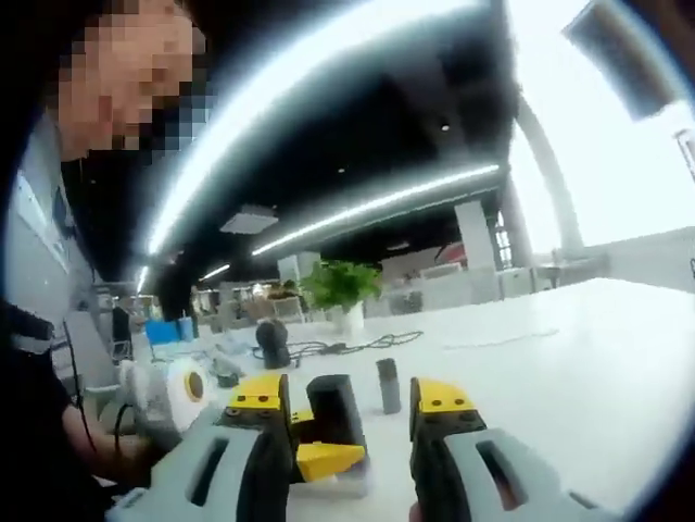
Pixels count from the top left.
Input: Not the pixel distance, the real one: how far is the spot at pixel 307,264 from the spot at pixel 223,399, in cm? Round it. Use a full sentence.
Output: The real-world distance between the spot at pixel 307,264 and the spot at pixel 223,399 is approximately 437 centimetres.
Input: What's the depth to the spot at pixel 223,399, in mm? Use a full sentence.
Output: The spot at pixel 223,399 lies at roughly 351 millimetres from the camera.
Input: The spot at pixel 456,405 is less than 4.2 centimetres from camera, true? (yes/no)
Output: No
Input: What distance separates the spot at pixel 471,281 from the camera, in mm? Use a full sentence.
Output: From the lens, the spot at pixel 471,281 is about 1258 millimetres away.
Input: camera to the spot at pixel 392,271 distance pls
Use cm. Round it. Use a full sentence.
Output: The range from the camera to the spot at pixel 392,271 is 488 centimetres.
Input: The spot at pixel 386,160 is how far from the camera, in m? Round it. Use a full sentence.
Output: In camera coordinates, the spot at pixel 386,160 has a depth of 2.96 metres.
